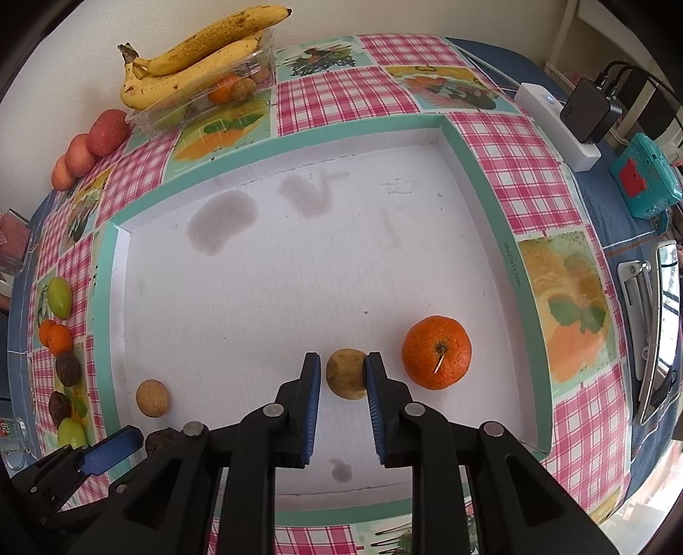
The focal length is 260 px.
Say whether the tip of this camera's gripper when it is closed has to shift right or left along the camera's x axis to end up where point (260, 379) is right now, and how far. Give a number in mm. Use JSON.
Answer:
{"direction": "left", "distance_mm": 49}

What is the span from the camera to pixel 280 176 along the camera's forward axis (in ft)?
0.578

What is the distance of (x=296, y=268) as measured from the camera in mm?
158

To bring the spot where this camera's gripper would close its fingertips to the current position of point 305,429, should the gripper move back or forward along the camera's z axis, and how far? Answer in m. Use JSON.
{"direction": "back", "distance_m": 0.058}

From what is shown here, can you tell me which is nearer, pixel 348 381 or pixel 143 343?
pixel 348 381

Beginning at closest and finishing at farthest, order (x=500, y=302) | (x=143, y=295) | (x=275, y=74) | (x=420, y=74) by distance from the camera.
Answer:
1. (x=500, y=302)
2. (x=143, y=295)
3. (x=420, y=74)
4. (x=275, y=74)

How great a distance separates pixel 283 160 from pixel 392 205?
8.5 centimetres

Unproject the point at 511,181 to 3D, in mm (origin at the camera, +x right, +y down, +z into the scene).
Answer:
(136, -89, 162)

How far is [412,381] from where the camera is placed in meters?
0.136

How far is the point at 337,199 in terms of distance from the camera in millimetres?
166

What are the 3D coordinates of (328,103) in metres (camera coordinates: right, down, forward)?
(-0.011, -0.172, 0.192)

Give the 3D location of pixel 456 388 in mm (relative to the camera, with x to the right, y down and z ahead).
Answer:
(67, 54, 132)

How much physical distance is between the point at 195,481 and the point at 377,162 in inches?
7.86

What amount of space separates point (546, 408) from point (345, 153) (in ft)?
0.695

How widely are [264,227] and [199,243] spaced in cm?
5.4

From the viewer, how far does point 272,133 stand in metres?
0.187

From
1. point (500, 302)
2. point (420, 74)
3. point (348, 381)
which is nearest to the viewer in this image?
point (348, 381)

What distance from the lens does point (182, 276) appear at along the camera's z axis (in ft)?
0.546

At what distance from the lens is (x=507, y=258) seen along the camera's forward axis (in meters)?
0.128

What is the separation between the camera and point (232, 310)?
0.156 m

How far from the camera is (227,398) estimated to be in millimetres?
143

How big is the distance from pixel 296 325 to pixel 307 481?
9.8cm

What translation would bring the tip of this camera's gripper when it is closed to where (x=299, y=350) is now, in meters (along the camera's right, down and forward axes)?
(-0.024, -0.004, 0.017)

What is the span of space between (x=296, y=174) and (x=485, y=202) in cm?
13.1

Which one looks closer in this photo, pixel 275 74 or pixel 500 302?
pixel 500 302

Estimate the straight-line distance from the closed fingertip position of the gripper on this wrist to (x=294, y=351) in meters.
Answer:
0.032
